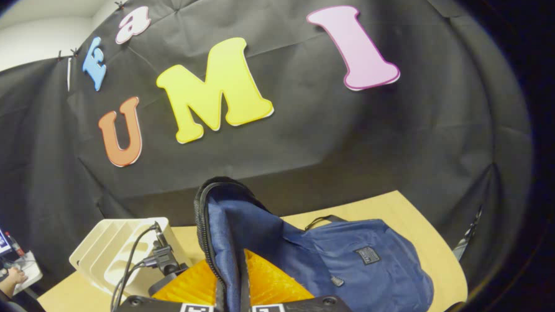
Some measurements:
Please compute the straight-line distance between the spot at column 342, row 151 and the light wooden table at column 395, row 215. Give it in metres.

0.261 m

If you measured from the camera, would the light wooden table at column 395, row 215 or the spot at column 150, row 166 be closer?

the light wooden table at column 395, row 215

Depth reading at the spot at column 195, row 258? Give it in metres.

0.465 m

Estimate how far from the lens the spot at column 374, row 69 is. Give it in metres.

0.429 m

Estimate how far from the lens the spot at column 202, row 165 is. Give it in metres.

0.616 m

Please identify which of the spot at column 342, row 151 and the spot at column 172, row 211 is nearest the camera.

the spot at column 342, row 151

